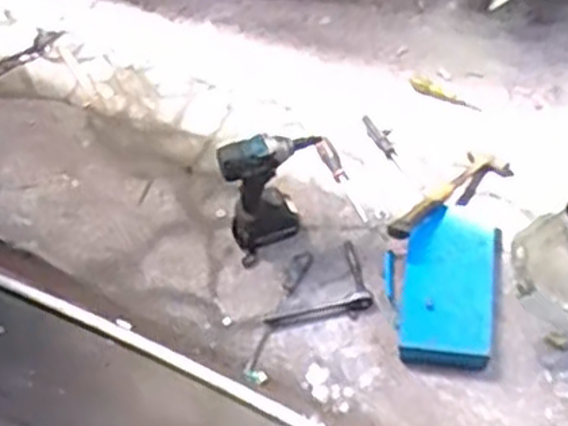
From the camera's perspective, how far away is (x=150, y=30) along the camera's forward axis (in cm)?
190.4

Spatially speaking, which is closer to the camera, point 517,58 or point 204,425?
point 204,425

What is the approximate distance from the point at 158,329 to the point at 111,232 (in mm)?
221

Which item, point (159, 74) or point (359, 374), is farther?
point (159, 74)

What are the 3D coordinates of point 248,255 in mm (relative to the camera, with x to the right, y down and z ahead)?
(-62, 75, 1583)

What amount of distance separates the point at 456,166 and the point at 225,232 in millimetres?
445

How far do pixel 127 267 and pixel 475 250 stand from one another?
2.019 ft

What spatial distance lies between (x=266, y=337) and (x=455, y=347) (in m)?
0.317

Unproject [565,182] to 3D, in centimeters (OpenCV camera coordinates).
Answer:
(51.3, -5.5, 160.0)

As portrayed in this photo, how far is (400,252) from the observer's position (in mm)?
1564

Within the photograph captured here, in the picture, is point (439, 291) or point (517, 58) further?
point (517, 58)

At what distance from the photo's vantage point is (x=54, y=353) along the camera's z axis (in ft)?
4.946

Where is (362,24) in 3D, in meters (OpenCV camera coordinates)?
(0.165, -0.397, 1.860)

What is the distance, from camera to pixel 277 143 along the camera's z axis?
4.715ft

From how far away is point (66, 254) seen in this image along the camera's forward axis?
5.349ft

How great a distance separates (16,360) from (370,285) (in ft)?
1.990

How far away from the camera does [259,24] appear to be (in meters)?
1.903

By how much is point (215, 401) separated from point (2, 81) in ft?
2.772

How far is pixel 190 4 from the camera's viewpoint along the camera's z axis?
193.7 cm

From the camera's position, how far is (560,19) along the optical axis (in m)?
1.854

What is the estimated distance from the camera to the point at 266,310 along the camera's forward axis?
60.64 inches
